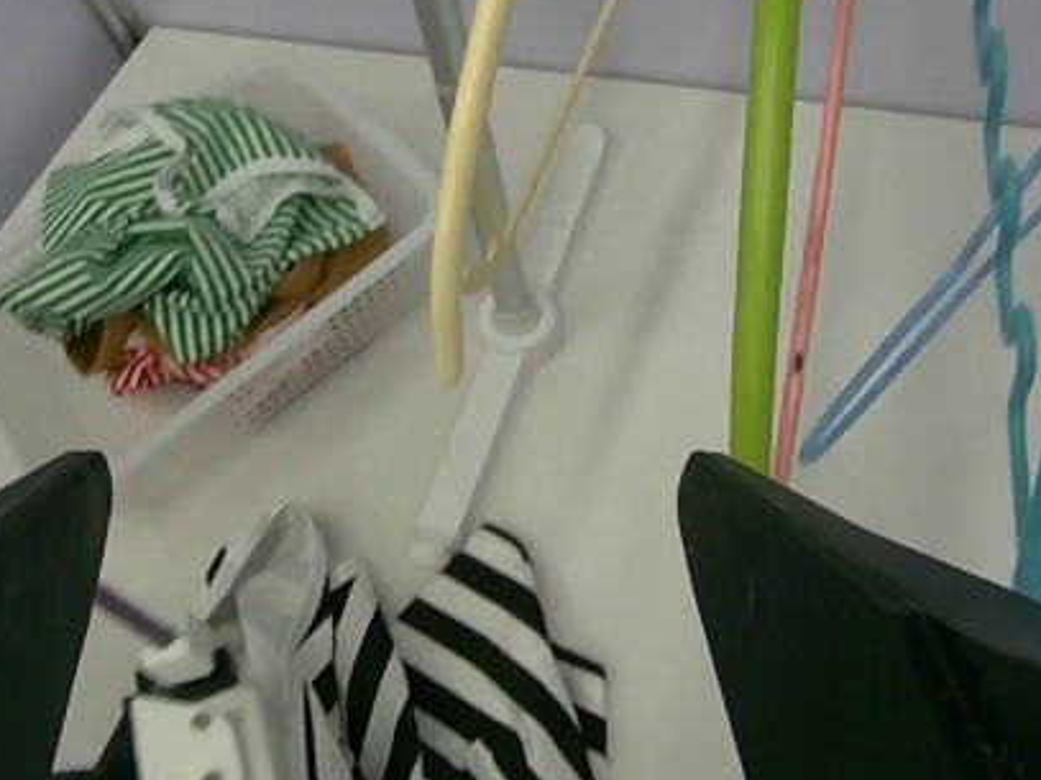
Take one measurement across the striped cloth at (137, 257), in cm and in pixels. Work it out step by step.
Real span ≈ 22.4 cm
Edge pixels: (45, 334), (292, 131)
Apparent span = √((292 - 45)² + (334 - 131)²) = 320 px
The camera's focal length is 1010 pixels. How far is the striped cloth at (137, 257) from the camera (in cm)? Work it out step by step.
Distance from the camera = focal length · real span / apparent span = 1010 · 22.4 / 320 = 70.7 cm
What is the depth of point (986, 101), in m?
0.70
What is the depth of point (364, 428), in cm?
72.0
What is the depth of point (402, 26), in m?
0.90
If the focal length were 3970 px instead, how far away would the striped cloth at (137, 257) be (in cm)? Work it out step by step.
Distance from the camera = focal length · real span / apparent span = 3970 · 22.4 / 320 = 277.9 cm
